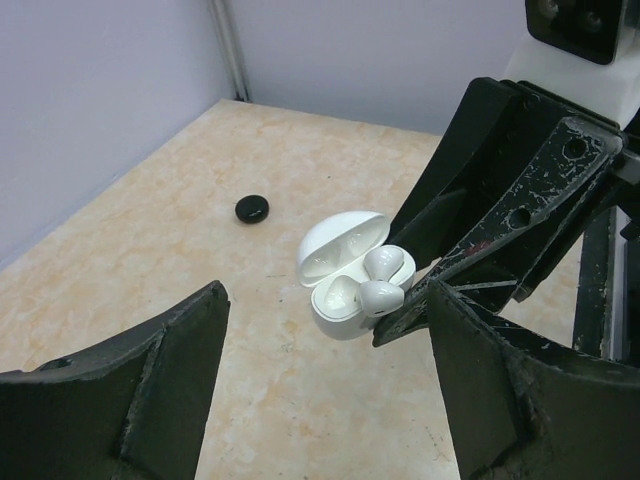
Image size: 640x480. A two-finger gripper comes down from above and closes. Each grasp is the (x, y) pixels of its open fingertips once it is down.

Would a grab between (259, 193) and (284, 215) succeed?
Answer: No

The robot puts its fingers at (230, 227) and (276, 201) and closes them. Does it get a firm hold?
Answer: Yes

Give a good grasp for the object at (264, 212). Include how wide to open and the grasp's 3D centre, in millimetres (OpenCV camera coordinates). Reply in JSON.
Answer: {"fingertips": [[230, 219], [276, 206]], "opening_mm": 68, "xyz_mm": [-104, -40, 569]}

